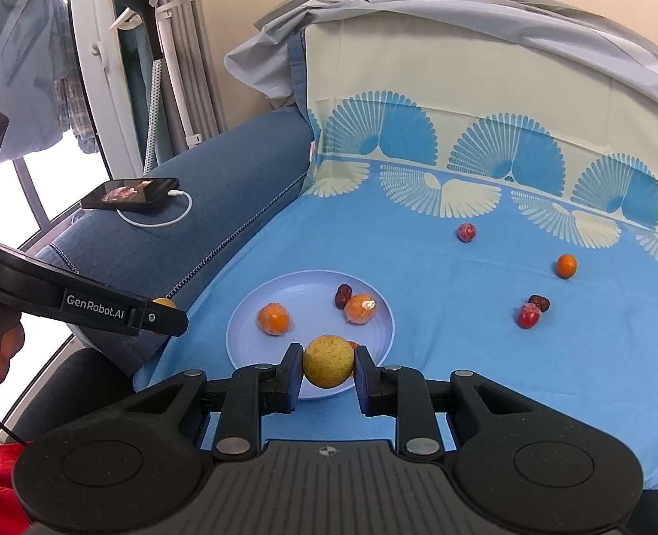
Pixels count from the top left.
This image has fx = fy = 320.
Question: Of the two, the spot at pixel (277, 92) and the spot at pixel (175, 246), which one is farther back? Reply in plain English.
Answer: The spot at pixel (277, 92) is the more distant one.

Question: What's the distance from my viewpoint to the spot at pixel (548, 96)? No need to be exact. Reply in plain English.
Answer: About 0.48 m from the camera.

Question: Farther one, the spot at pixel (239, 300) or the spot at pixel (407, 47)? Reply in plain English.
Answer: That would be the spot at pixel (407, 47).

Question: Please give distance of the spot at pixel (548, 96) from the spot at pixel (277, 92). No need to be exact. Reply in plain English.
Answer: Estimated: 0.65 m.

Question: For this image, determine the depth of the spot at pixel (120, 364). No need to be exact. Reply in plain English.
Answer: It's about 0.31 m away.

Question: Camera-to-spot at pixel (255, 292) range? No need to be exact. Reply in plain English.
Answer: 0.41 m or so.

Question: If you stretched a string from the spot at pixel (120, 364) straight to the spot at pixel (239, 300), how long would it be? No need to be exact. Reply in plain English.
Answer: roughly 0.19 m

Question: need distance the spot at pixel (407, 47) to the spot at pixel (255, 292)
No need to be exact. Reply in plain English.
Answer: Close to 0.58 m.

